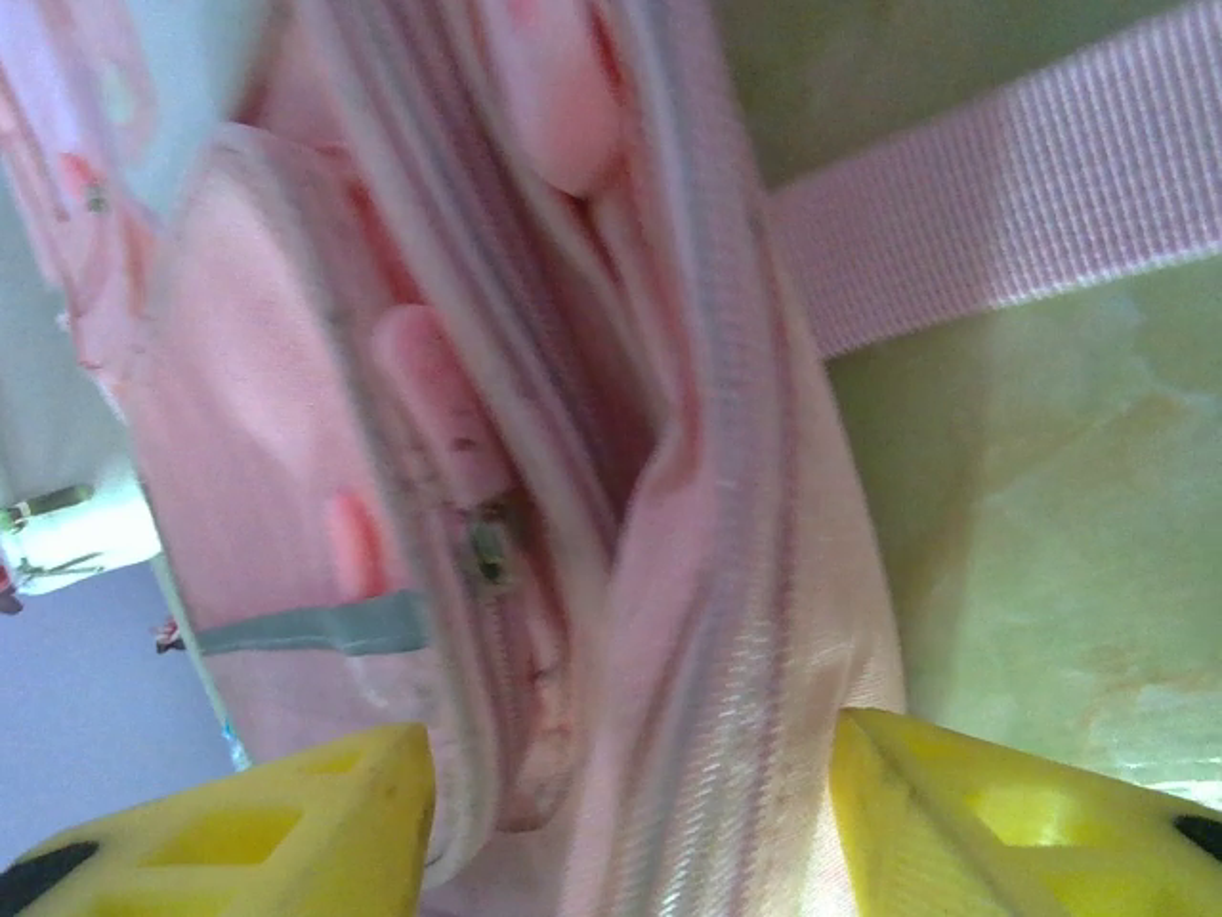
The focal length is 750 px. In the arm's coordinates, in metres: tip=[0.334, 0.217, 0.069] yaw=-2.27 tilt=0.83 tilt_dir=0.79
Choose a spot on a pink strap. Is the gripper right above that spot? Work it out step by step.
Pink strap: pixel (993, 211)
Spot straight below the gripper: (860, 589)
Offset right in the image ≈ 0.013 m
Offset up in the image ≈ 0.062 m
Image right, in the arm's axes = (cos(yaw), sin(yaw)) = (cos(-2.27), sin(-2.27)) = (-0.644, -0.765)
Image up, in the arm's axes = (-sin(yaw), cos(yaw)) = (0.765, -0.644)
Move = offset right * image right + offset up * image up = 0.013 * (-0.644, -0.765) + 0.062 * (0.765, -0.644) = (0.039, -0.050) m
Target = tip + move = (0.334, 0.217) + (0.039, -0.050) = (0.373, 0.167) m
Length of the move = sqrt(0.039^2 + (-0.050)^2) = 0.063 m
Lined up (within 0.02 m)? 0.063 >= 0.02, so no
